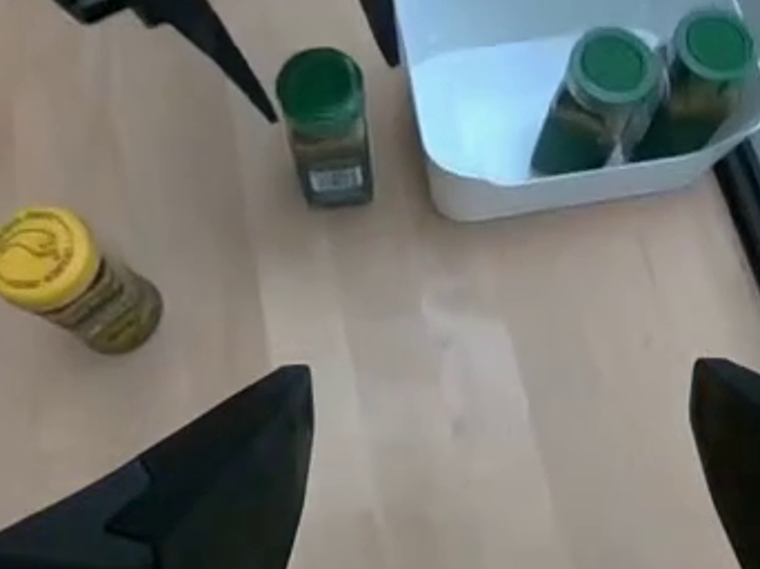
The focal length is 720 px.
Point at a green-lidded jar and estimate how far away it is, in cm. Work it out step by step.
Position in the image: (323, 78)
Endpoints: (290, 131), (365, 123)
Size in pixels = √((365 - 290)² + (131 - 123)²) = 75 px
Physical size ≈ 3.8 cm
Distance = focal length · physical size / size in pixels = 720 · 3.8 / 75 = 36.5 cm
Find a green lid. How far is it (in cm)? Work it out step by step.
Position in the image: (714, 38)
Endpoints: (676, 45), (754, 45)
Size in pixels = 754 - 676 = 78 px
Physical size ≈ 4.0 cm
Distance = focal length · physical size / size in pixels = 720 · 4.0 / 78 = 36.9 cm
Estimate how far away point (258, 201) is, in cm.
45.3
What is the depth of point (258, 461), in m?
0.08
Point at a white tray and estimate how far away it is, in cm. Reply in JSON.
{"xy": [501, 10], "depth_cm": 45.5}
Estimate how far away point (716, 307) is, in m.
0.44
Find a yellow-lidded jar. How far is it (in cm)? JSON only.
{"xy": [56, 278], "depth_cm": 32.1}
